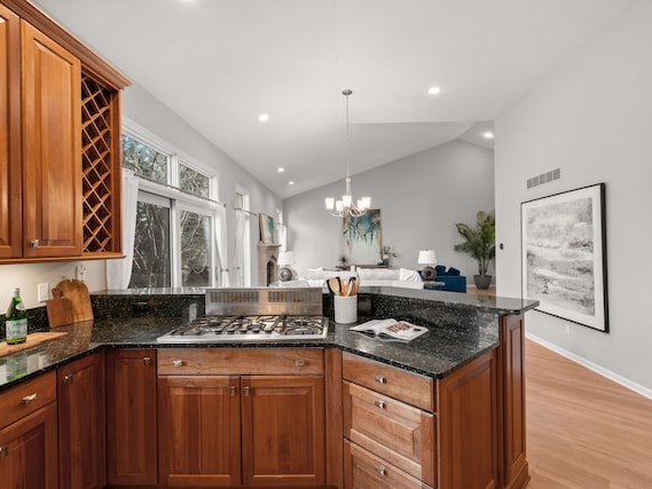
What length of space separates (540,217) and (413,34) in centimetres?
261

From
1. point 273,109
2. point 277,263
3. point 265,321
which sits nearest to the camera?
point 265,321

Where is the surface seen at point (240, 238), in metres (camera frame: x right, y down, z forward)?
(-1.44, -0.10, 6.01)

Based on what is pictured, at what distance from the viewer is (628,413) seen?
8.60 feet

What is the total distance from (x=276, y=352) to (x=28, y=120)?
1533 millimetres

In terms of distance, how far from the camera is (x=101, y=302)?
96.0 inches

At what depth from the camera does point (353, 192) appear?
10500 millimetres

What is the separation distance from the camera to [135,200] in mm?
2967

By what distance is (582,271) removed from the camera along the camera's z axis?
3.58 metres

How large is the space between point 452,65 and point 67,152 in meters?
3.56

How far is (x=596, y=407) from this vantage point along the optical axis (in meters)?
2.75

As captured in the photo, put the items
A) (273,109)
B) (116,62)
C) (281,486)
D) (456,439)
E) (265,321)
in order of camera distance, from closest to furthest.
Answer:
(456,439), (281,486), (265,321), (116,62), (273,109)

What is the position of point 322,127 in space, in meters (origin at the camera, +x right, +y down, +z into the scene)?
(-0.04, -1.81, 5.49)

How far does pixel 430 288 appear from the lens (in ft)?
19.4

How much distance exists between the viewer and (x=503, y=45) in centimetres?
341

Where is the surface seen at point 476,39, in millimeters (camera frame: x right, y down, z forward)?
(1414, -1927, 3278)

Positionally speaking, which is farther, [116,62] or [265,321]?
[116,62]

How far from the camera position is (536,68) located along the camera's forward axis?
3.94m

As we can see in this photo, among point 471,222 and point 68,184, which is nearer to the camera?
point 68,184

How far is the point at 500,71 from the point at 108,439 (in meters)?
4.73

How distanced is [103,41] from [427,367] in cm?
293

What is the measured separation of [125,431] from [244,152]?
14.9 feet

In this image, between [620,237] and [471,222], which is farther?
[471,222]
